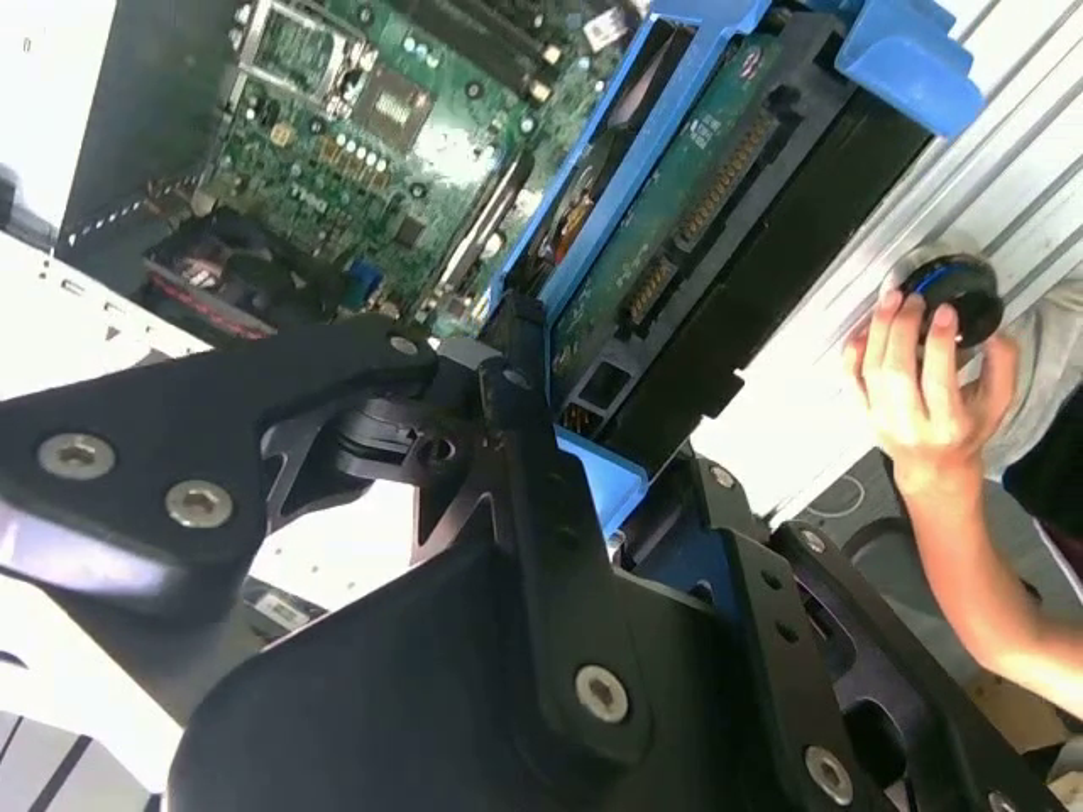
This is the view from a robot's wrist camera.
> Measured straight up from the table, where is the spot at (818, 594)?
38.8 cm
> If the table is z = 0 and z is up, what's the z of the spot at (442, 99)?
2.4 cm
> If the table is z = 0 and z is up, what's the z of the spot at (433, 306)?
2.5 cm
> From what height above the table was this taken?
46.9 cm
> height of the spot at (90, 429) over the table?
41.7 cm
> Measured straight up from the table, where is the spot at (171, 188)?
7.0 cm
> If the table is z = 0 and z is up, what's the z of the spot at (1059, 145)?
0.0 cm
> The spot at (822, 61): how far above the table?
35.8 cm
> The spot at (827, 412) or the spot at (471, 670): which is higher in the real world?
The spot at (471, 670)
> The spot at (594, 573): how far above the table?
41.3 cm
